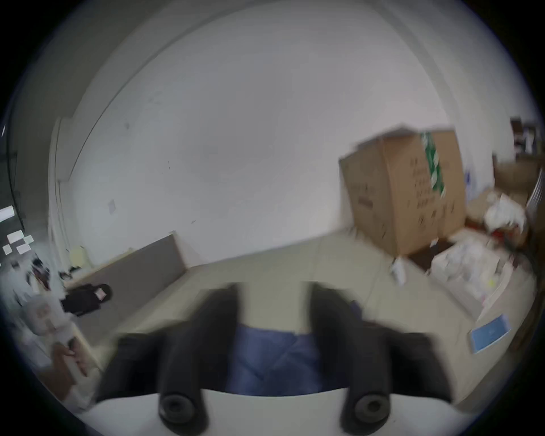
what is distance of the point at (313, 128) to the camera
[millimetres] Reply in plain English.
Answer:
Depth: 1032 millimeters.
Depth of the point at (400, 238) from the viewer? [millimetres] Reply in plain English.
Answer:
Roughly 514 millimeters from the viewpoint.
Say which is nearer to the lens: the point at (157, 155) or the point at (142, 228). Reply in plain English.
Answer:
The point at (157, 155) is closer.
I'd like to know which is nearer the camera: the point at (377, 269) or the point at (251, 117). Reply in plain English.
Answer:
the point at (377, 269)
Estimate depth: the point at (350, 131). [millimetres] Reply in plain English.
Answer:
That's 986 millimeters.
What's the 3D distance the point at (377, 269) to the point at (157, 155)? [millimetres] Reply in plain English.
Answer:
It's about 1975 millimeters.
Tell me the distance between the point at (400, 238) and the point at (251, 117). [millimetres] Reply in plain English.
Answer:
About 1241 millimeters, straight-line.
